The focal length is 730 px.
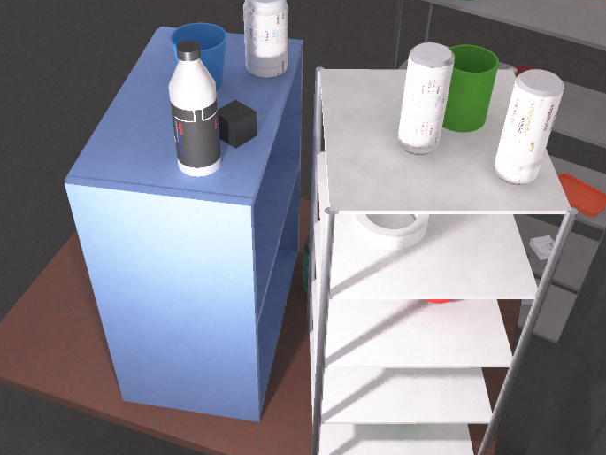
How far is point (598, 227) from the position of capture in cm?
213.7

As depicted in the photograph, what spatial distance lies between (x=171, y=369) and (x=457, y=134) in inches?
25.63

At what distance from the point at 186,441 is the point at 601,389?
0.80 m

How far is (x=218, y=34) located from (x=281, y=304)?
23.81 inches

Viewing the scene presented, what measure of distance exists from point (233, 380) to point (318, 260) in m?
0.26

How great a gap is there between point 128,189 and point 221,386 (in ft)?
1.48

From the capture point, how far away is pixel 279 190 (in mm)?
1405

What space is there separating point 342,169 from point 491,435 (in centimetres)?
56.3

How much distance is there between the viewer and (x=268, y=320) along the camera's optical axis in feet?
4.95

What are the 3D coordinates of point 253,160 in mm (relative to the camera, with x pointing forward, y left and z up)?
(1055, 71, 96)

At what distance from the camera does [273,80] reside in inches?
47.53

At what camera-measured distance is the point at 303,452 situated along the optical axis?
1.31m

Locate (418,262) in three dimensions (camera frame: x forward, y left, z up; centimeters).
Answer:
(101.3, -15.8, -4.8)

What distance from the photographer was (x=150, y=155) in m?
1.06

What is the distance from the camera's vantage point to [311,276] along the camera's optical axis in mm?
1384

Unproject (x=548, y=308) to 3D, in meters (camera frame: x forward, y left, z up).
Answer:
(2.600, -0.865, -0.286)

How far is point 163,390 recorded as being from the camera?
1.33 meters

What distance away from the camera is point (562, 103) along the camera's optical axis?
2108 mm
